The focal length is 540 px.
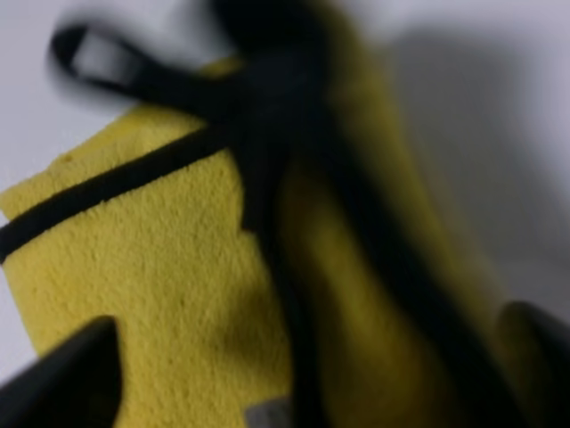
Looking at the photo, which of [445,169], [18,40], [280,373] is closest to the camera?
[280,373]

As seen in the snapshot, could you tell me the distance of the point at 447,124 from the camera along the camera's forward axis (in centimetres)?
20.0

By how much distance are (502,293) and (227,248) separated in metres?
0.101

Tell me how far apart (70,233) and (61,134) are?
0.371 feet

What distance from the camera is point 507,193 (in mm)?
192

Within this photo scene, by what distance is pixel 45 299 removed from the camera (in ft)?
0.537

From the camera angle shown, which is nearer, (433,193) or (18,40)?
(433,193)

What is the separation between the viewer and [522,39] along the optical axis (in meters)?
0.195

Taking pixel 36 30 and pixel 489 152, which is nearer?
pixel 489 152

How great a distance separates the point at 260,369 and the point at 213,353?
1.4cm

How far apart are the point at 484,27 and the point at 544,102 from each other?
35 mm

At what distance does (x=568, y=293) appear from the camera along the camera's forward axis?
18.4cm

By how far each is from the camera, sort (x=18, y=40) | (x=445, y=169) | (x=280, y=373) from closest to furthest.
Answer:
(x=280, y=373) → (x=445, y=169) → (x=18, y=40)

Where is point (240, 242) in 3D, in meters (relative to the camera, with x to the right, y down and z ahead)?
(-0.012, 0.009, 0.150)

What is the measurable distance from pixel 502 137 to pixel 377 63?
0.055m

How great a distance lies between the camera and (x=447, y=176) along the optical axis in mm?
198

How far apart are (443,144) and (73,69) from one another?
17.5 centimetres

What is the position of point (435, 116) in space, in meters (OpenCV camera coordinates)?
(0.056, -0.035, 0.202)

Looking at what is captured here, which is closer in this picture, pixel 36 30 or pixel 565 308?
pixel 565 308

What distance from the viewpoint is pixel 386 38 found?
0.692 ft

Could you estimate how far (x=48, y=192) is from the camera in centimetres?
16.9

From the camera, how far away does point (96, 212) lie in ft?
0.529

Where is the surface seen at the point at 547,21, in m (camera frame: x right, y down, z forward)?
(0.093, -0.067, 0.193)
